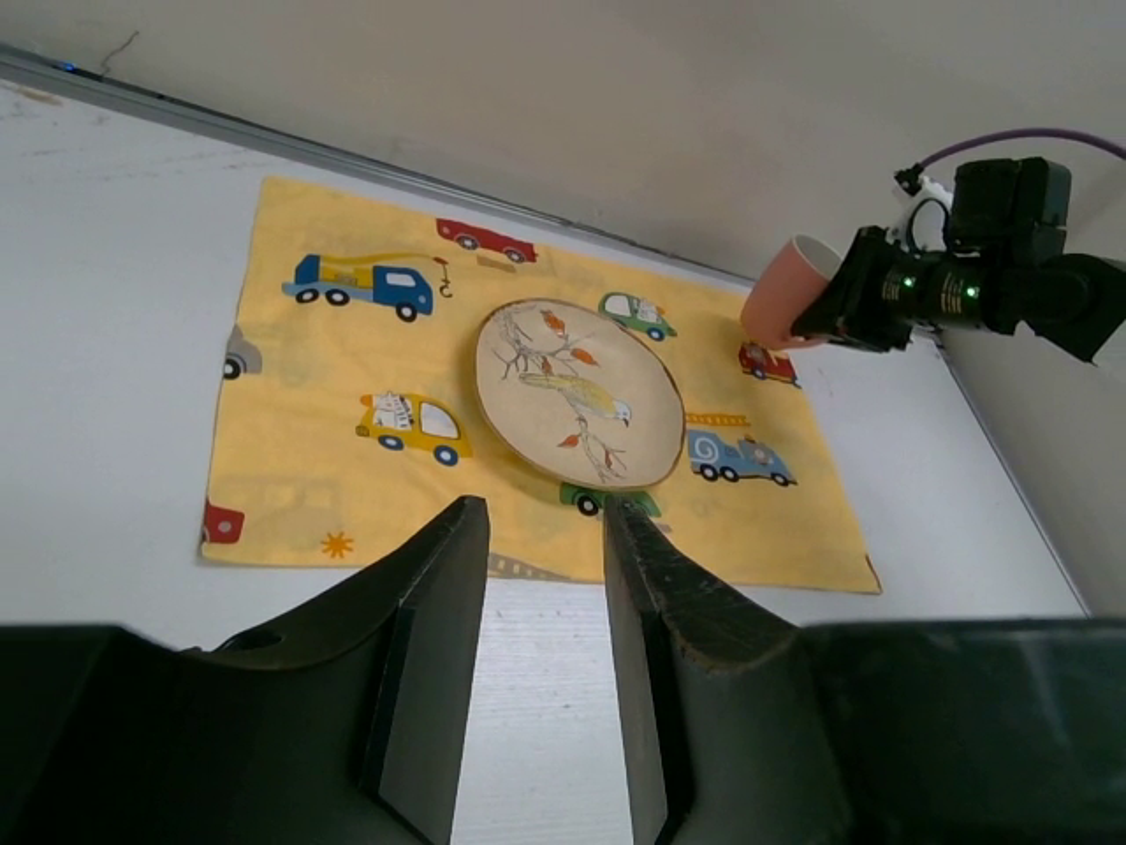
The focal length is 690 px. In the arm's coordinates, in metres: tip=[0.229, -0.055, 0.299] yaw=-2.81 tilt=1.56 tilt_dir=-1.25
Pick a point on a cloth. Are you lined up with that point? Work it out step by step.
Cloth: pixel (354, 430)
Where the gripper would land if it went straight down: (334, 779)
Offset right in the image ≈ -0.030 m, ignoring height (the point only appears right of the landing spot because of the viewpoint)
Offset up in the image ≈ 0.224 m
Image right, in the arm's axes = (cos(yaw), sin(yaw)) = (cos(-2.81), sin(-2.81)) = (-0.946, -0.326)
Image up, in the arm's axes = (-sin(yaw), cos(yaw)) = (0.326, -0.946)
Move = offset right × image right + offset up × image up = -0.030 × (-0.946, -0.326) + 0.224 × (0.326, -0.946) = (0.101, -0.202) m
Target = tip + move = (0.229, -0.055) + (0.101, -0.202) = (0.330, -0.257) m
Distance to move = √(0.101² + (-0.202)²) = 0.226 m
Lined up (within 0.02 m)? 0.226 ≥ 0.02, so no
